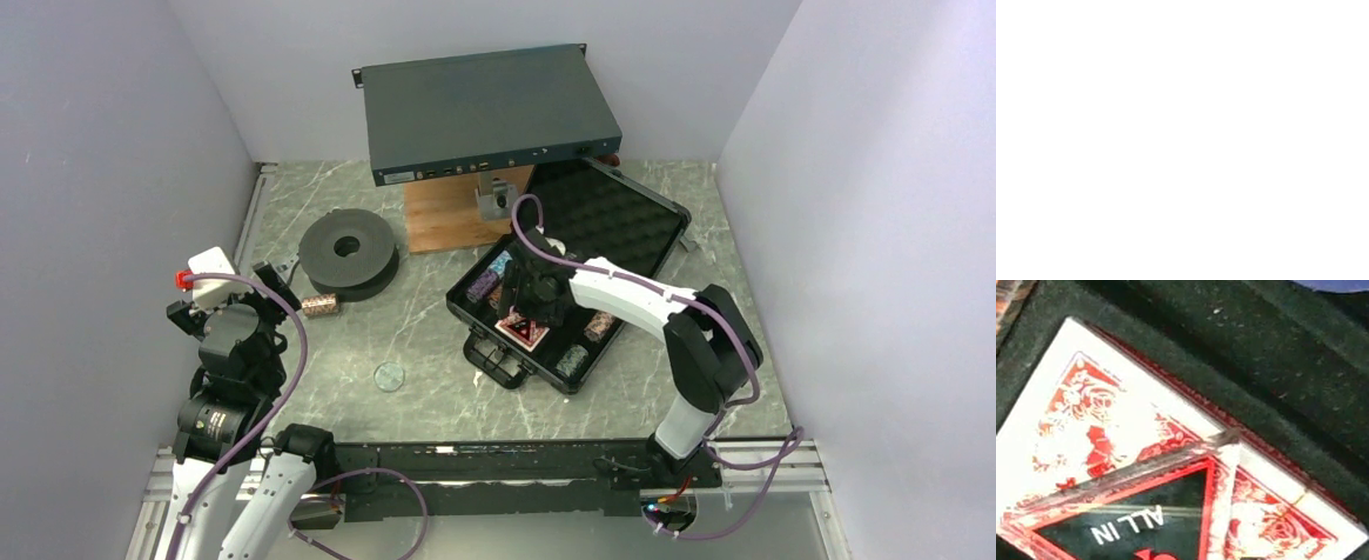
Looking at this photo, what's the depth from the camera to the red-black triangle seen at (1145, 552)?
~0.163 m
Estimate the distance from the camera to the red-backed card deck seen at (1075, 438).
~0.160 m
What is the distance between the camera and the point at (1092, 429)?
~0.158 m
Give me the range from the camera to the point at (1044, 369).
~0.154 m
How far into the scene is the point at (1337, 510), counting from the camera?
~0.158 m
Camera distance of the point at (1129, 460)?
~0.160 m
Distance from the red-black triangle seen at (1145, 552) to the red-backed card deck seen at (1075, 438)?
~0.035 m
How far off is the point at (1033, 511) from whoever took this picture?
~0.167 m
